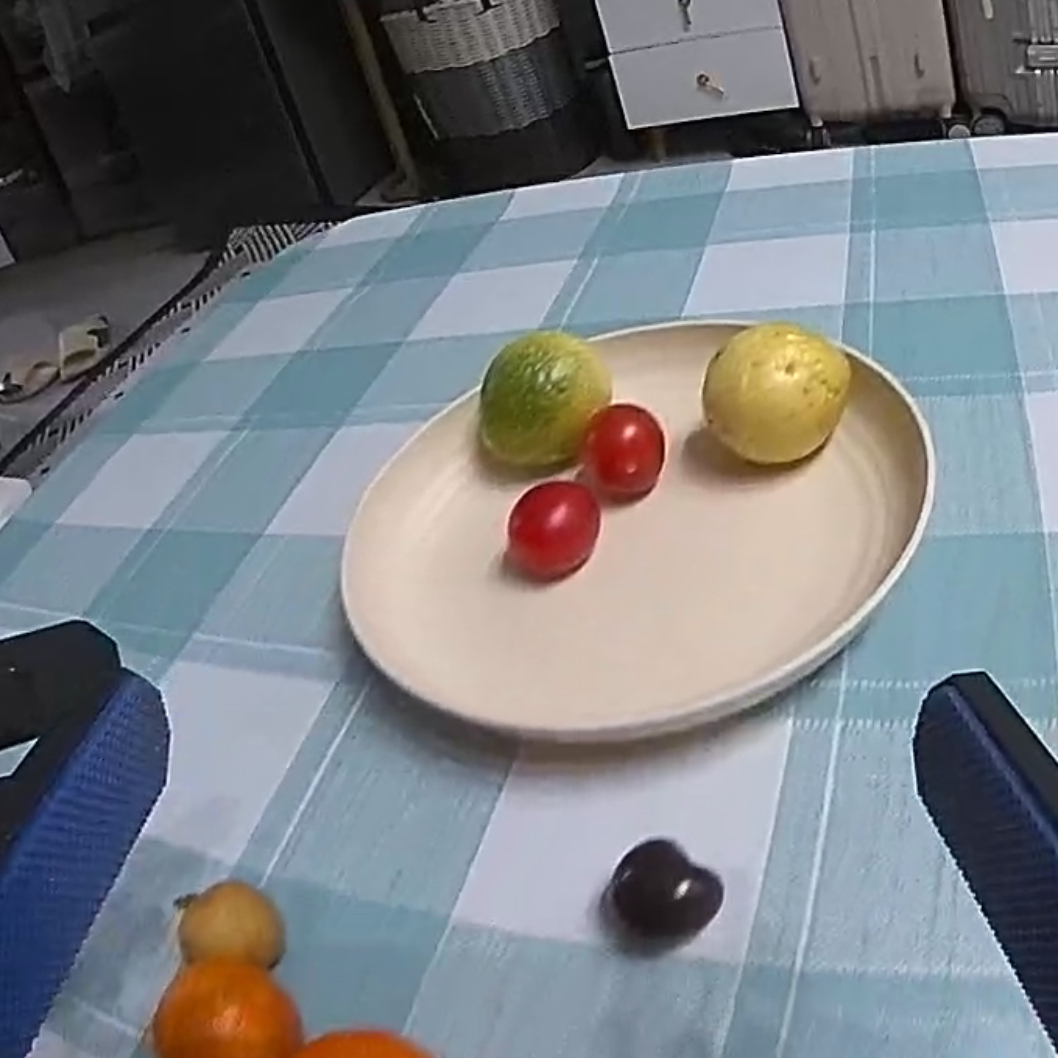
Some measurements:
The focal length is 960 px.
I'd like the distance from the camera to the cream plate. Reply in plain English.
I'd say 31.0 cm.
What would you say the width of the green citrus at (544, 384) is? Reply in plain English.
I'd say 4.4 cm.
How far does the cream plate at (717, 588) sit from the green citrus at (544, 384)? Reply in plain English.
Looks like 10.4 cm.
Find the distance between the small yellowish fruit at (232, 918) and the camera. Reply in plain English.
Close to 22.4 cm.
